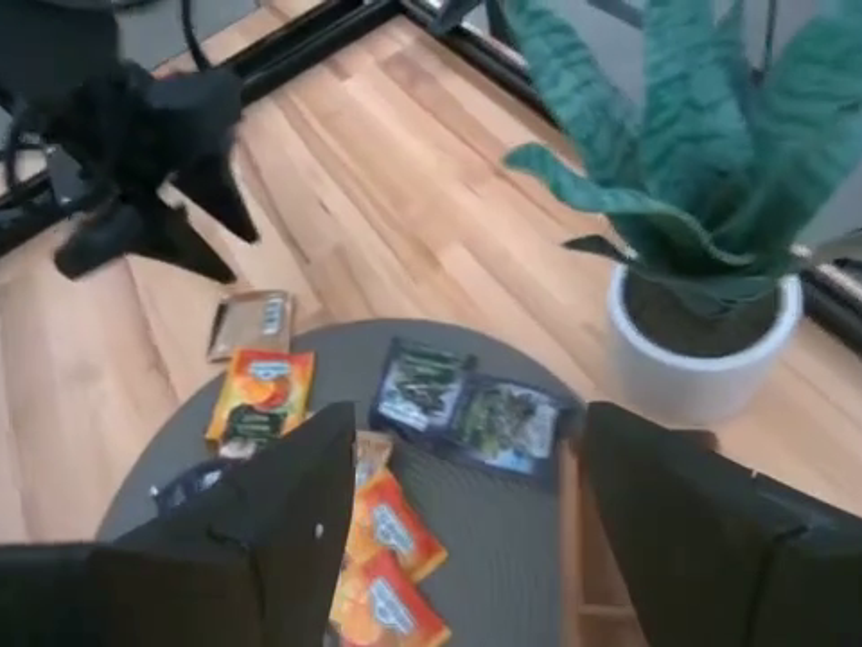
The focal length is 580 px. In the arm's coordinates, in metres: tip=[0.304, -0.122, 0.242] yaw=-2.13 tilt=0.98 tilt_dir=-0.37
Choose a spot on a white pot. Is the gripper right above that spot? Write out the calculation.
White pot: at (688, 392)
Where the gripper would land: (559, 601)
Error right in the picture: about 0.080 m
Error up in the picture: about 0.101 m
Picture right, in the arm's axes = (cos(yaw), sin(yaw)) = (cos(-2.13), sin(-2.13)) = (-0.531, -0.848)
Picture up, in the arm's axes = (-sin(yaw), cos(yaw)) = (0.848, -0.531)
Move = error right * picture right + error up * picture up = 0.080 * (-0.531, -0.848) + 0.101 * (0.848, -0.531) = (0.043, -0.121) m
New position = tip + move = (0.304, -0.122) + (0.043, -0.121) = (0.347, -0.243) m
Distance to move = sqrt(0.043^2 + (-0.121)^2) = 0.128 m
Lined up (within 0.02 m)? 0.128 >= 0.02, so no
